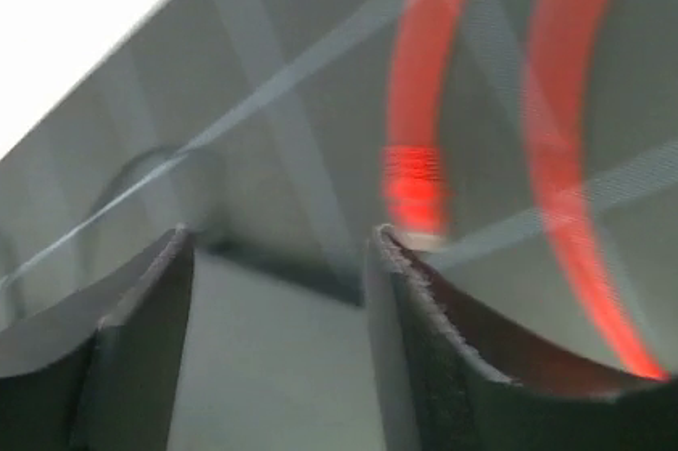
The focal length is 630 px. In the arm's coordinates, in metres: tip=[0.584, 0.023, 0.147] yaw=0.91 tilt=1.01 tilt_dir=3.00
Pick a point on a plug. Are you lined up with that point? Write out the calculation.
Plug: pixel (414, 189)
Going straight down, the gripper lands at: (478, 204)
Offset right in the image ≈ -0.026 m
Offset up in the image ≈ 0.005 m
Image right, in the arm's axes = (cos(yaw), sin(yaw)) = (cos(0.91), sin(0.91)) = (0.614, 0.790)
Image up, in the arm's axes = (-sin(yaw), cos(yaw)) = (-0.790, 0.614)
Move = offset right × image right + offset up × image up = -0.026 × (0.614, 0.790) + 0.005 × (-0.790, 0.614) = (-0.020, -0.017) m
Target = tip + move = (0.584, 0.023) + (-0.020, -0.017) = (0.564, 0.006) m
Length of the move = √((-0.020)² + (-0.017)²) = 0.026 m
Lined up (within 0.02 m)? 0.026 ≥ 0.02, so no
